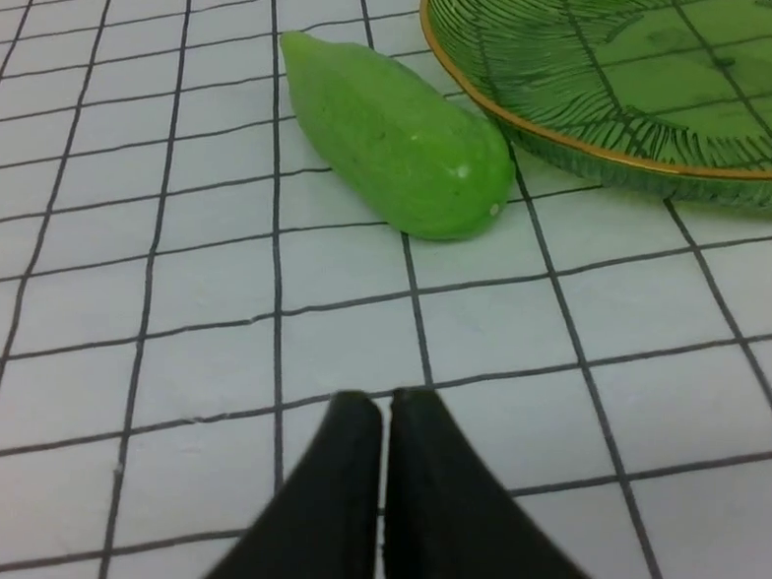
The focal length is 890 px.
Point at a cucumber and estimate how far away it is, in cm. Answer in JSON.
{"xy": [416, 152], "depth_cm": 30.1}
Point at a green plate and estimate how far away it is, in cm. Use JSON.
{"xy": [709, 29], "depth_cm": 40.4}
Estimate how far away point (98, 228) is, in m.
0.353
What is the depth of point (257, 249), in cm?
33.3
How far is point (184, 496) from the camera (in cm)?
25.6
